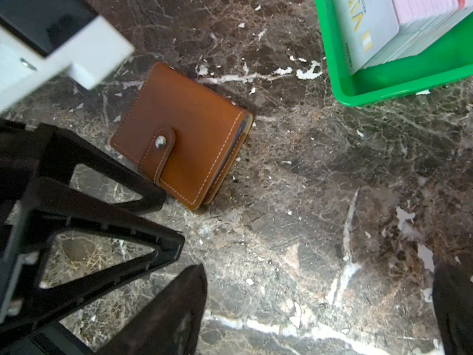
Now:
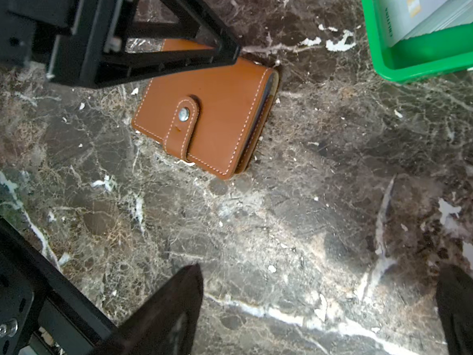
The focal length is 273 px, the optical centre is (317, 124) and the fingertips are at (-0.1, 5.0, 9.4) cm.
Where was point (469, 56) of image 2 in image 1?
[415, 83]
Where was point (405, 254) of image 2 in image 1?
[369, 259]
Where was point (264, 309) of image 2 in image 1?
[243, 321]
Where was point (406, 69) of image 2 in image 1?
[363, 95]
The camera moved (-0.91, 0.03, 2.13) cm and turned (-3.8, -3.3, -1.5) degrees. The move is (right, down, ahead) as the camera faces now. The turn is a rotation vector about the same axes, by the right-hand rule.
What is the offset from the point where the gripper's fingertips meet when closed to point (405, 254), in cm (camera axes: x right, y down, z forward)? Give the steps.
Match in image 1: (369, 259)
Lens distortion: small
With the camera's turn undone = (369, 259) rotated by (3.8, 3.3, 1.5) degrees = (380, 240)
Shift in x = 380 - 405 = -25 px
Pixels from centre = 380 - 317 = 63 px
Depth = (focal length · move right - pixels from centre · move ahead) / shift = (273 · (-0.91) - 63 · 2.13) / (-25) = (-248.43 - 134.19) / (-25) = -382.62 / (-25) = 15.3 cm
Right of the camera ≈ 4.9 cm
Down from the camera ≈ 6.8 cm
From the fingertips = (right, down, depth) - fingertips = (4.9, 6.8, 15.3) - (-0.1, 5.0, 9.4) = (5.0, 1.8, 5.9) cm
Is that point where the fingertips would close? no
